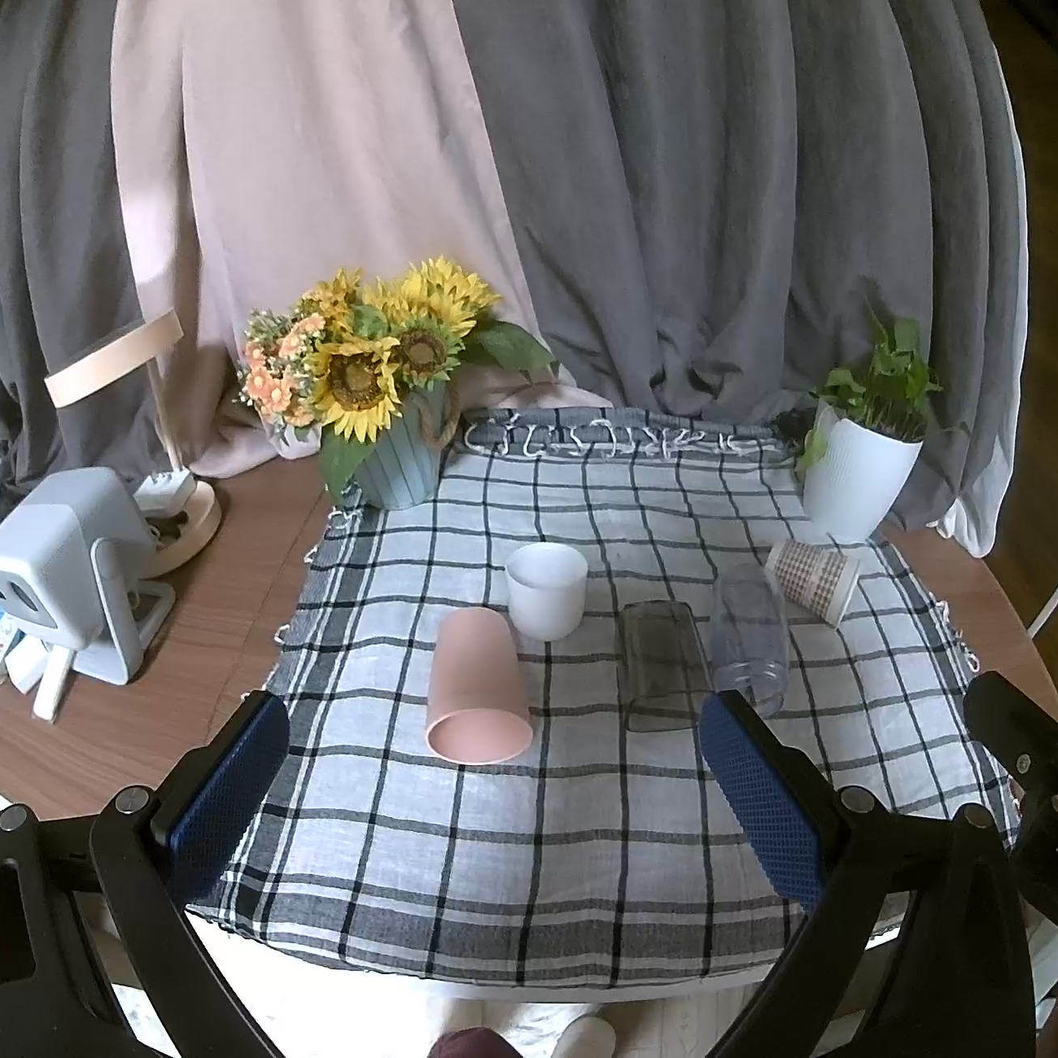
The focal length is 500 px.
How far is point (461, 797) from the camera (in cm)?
32.9
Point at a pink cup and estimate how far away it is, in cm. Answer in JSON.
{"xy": [465, 666], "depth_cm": 34.1}
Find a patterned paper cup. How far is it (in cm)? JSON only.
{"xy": [818, 578], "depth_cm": 39.8}
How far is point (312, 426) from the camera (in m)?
0.430
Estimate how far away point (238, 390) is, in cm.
68.6
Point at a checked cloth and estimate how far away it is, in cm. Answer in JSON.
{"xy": [592, 861], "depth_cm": 28.7}
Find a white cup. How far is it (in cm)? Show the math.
Position in the image: (542, 574)
Endpoints: (546, 542), (546, 640)
Apparent span = 640 − 542 = 98 px
Actual span ≈ 8.5 cm
Distance from the camera = focal length × actual span / apparent span = 500 × 8.5 / 98 = 43.4 cm
